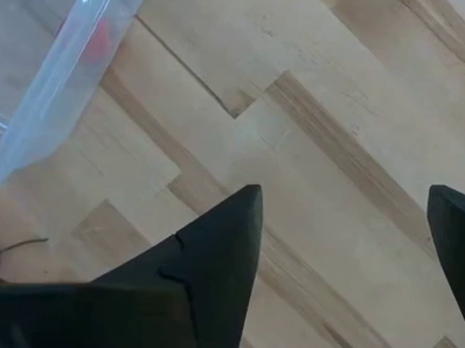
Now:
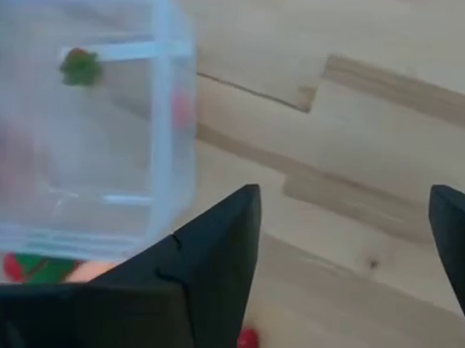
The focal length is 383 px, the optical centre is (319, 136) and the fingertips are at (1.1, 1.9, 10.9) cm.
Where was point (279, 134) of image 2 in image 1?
[194, 126]
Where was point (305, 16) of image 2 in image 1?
[279, 22]
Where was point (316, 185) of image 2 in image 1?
[208, 195]
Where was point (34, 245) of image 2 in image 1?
out of view
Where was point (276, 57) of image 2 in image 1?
[230, 46]
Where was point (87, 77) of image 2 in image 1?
out of view
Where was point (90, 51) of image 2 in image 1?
out of view
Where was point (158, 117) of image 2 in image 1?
[66, 38]
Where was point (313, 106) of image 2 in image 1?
[242, 116]
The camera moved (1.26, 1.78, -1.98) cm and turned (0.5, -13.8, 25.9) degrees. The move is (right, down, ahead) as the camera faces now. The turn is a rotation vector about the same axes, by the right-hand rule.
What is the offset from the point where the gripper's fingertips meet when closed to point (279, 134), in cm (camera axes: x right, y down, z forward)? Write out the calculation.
Match in image 1: (194, 126)
Lens distortion: small
Corrected for the turn = (194, 126) rotated by (-0.5, 13.8, -25.9) degrees = (296, 163)
Parallax in y = 163 − 134 = 29 px
Pixels from centre = 163 − 136 = 27 px
Depth = (focal length × move down − pixels from centre × move ahead) / parallax = (383 × 1.78 − 27 × (-1.98)) / 29 = (681.74 − (-53.46)) / 29 = 735.2 / 29 = 25.4 cm
Right of the camera = (x − centre x) × depth / focal length = (279 − 319) × 25.4 / 383 = -2.7 cm
Down from the camera = (y − centre y) × depth / focal length = (134 − 136) × 25.4 / 383 = -0.1 cm
Offset = (right, down, depth) − fingertips = (-2.7, -0.1, 25.4) − (1.1, 1.9, 10.9) = (-3.8, -2.0, 14.5) cm
Between the fingers? no
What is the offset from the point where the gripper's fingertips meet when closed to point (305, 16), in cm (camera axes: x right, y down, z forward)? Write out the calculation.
Match in image 1: (279, 22)
Lens distortion: small
Corrected for the turn = (279, 22) rotated by (-0.5, 13.8, -25.9) degrees = (324, 35)
Parallax in x = 324 − 305 = 19 px
Pixels from centre = 324 − 319 = 5 px
Depth = (focal length × move right − pixels from centre × move ahead) / parallax = (383 × 1.26 − 5 × (-1.98)) / 19 = (482.58 − (-9.9)) / 19 = 492.48 / 19 = 25.9 cm
Right of the camera = (x − centre x) × depth / focal length = (305 − 319) × 25.9 / 383 = -0.9 cm
Down from the camera = (y − centre y) × depth / focal length = (16 − 136) × 25.9 / 383 = -8.1 cm
Offset = (right, down, depth) − fingertips = (-0.9, -8.1, 25.9) − (1.1, 1.9, 10.9) = (-2.0, -10.0, 15.0) cm
Between the fingers? no
